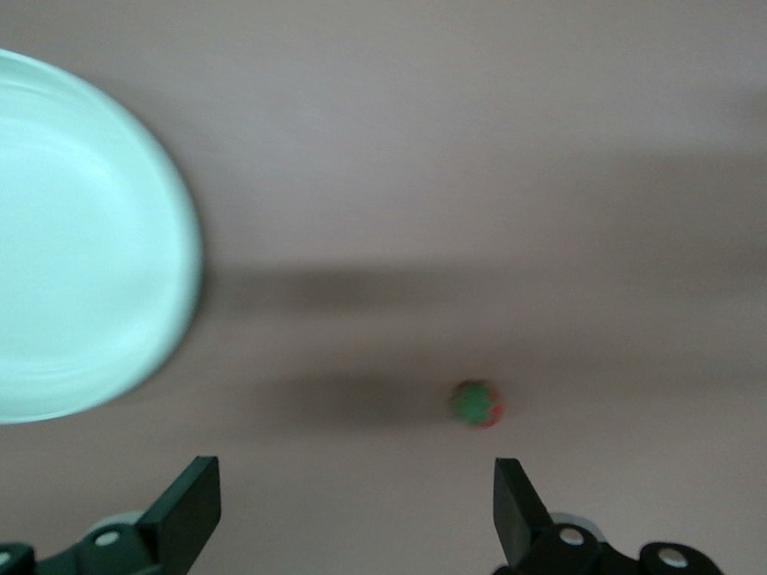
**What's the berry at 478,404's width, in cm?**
3.5 centimeters, roughly.

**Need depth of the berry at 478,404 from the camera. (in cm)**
It's roughly 30.9 centimeters from the lens.

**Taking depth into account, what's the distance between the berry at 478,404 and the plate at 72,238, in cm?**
Best guess: 26.6 centimeters.

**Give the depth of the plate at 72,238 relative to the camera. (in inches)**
I'd say 10.3 inches.

